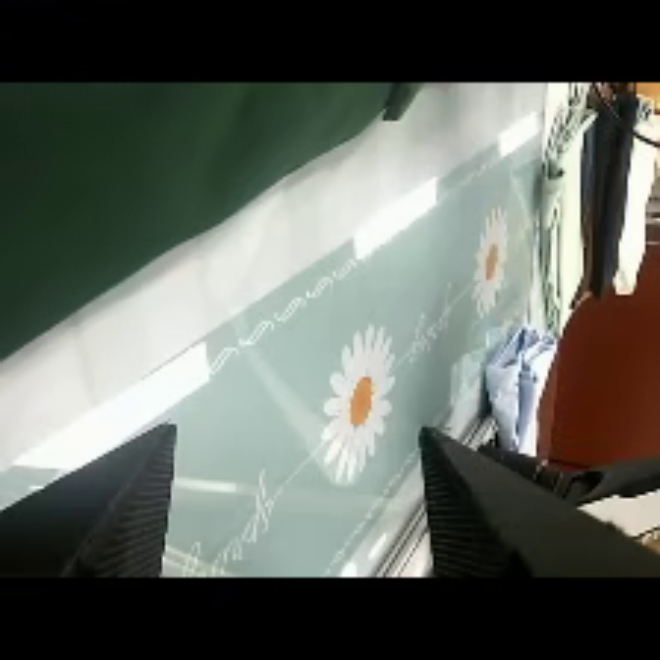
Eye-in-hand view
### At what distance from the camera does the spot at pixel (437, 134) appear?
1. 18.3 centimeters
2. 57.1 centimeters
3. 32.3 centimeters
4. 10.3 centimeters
2. 57.1 centimeters

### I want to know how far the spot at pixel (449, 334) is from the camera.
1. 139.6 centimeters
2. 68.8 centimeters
2. 68.8 centimeters

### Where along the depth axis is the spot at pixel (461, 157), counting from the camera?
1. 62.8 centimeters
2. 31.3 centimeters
1. 62.8 centimeters

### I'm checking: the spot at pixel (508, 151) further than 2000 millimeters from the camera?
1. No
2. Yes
1. No

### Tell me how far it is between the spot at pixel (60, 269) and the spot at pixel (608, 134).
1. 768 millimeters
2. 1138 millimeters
2. 1138 millimeters

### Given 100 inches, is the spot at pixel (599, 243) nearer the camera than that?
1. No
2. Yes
2. Yes

